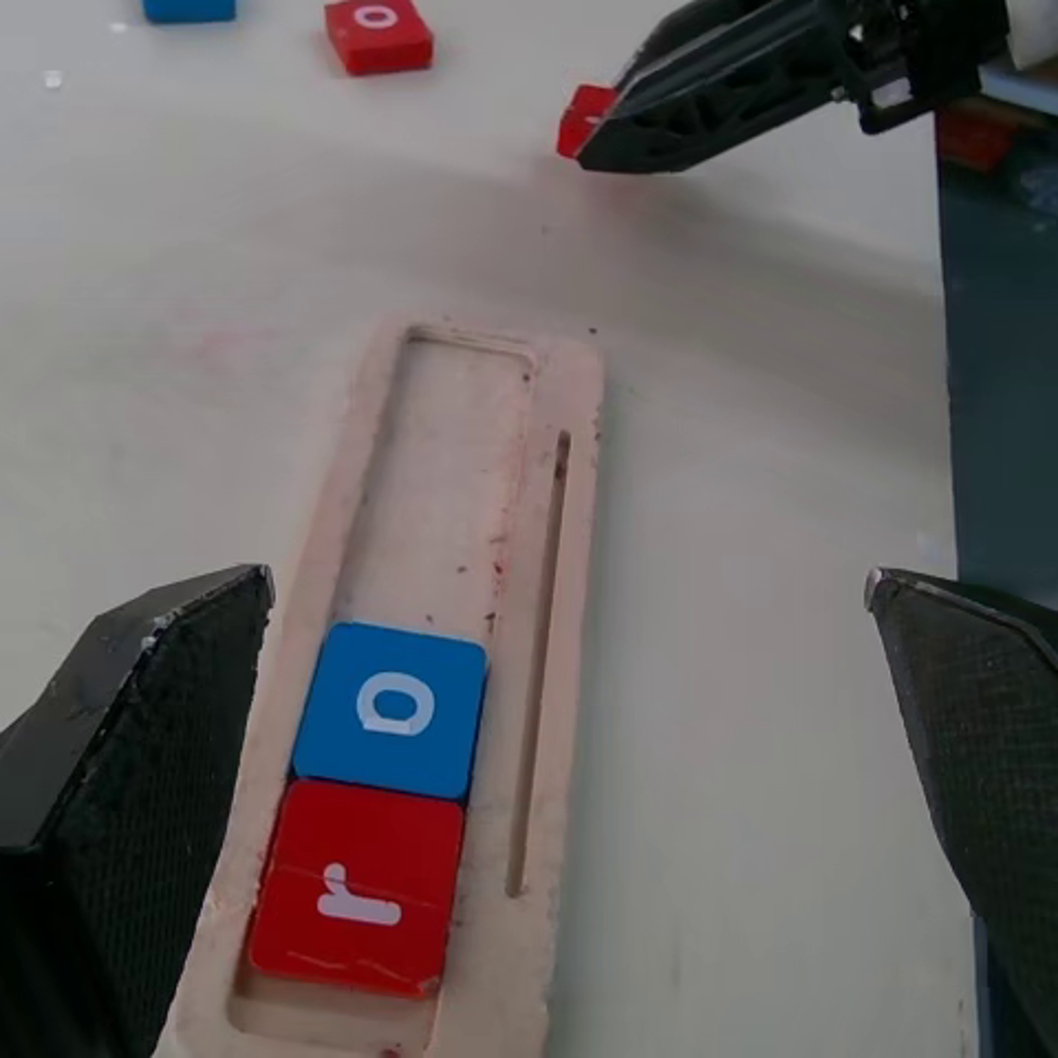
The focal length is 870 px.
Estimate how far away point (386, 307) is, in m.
0.23
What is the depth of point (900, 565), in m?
0.20
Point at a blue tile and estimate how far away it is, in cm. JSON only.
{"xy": [393, 695], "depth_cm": 16.0}
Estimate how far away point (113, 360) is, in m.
0.21
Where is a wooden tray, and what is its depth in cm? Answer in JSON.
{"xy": [457, 505], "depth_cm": 19.5}
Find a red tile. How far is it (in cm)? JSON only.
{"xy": [364, 865], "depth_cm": 14.3}
